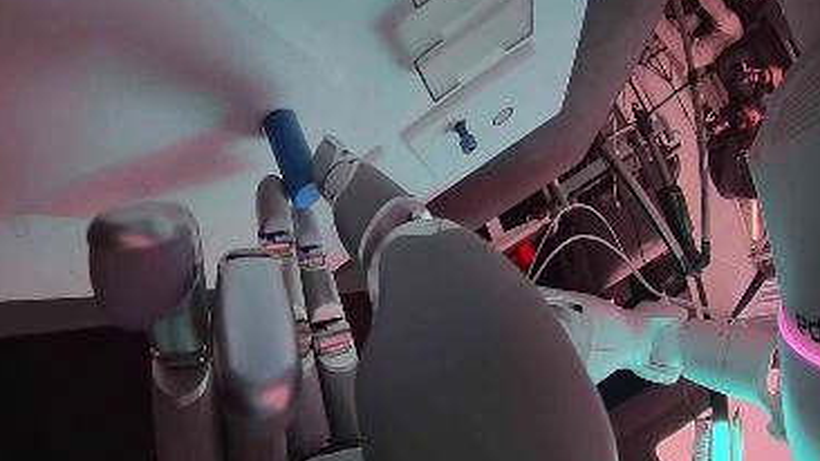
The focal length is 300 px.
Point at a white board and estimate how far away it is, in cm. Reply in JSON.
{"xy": [146, 70], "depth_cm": 8.5}
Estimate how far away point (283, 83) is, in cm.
13.0
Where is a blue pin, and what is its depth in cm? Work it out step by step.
Position in the image: (290, 157)
Endpoints: (275, 110), (311, 206)
Span in the image = sqrt((311 - 275)**2 + (206 - 110)**2) = 103 px
True span ~ 4.6 cm
Distance = focal length * true span / span in the image = 300 * 4.6 / 103 = 13.4 cm
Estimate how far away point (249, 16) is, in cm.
9.3
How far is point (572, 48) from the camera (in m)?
0.204
